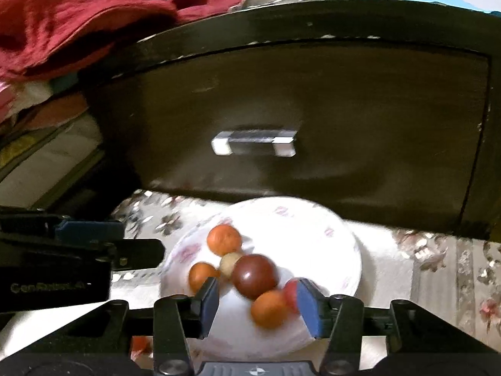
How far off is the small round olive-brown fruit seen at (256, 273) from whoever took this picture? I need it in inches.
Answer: 8.9 inches
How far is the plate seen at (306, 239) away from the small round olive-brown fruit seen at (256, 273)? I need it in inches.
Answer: 3.1 inches
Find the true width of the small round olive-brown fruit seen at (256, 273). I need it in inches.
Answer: 1.5 inches
